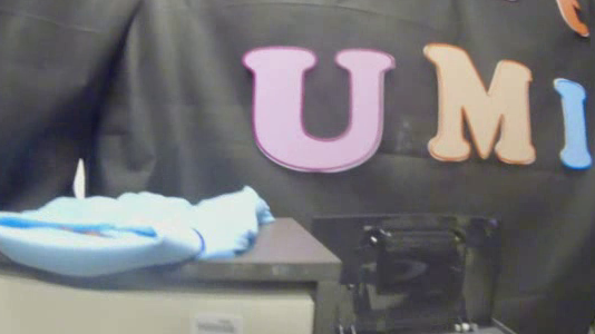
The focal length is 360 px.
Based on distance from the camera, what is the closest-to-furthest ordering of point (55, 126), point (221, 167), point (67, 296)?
point (67, 296)
point (55, 126)
point (221, 167)

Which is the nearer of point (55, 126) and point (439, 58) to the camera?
point (55, 126)

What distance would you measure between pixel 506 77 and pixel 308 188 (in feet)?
1.926

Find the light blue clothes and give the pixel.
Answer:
[125,232]

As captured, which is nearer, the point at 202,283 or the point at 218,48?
the point at 202,283

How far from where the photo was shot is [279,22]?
29.32 inches

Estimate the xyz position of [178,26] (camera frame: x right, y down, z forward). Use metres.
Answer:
(-0.252, -0.366, 0.725)

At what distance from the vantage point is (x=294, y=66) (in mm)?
740

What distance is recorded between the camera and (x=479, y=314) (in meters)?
0.549

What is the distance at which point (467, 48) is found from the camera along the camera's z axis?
2.588ft

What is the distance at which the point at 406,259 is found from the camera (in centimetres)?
54.8

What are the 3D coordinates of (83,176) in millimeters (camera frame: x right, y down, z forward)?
(-422, 8, 636)

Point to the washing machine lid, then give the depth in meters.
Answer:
(410, 274), 0.548 meters

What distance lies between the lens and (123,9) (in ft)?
2.029

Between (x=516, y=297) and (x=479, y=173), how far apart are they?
39.4 cm

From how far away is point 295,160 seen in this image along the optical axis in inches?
28.92

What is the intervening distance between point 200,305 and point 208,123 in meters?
0.560

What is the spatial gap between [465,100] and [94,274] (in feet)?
2.591

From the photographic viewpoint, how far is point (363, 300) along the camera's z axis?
54.0 cm
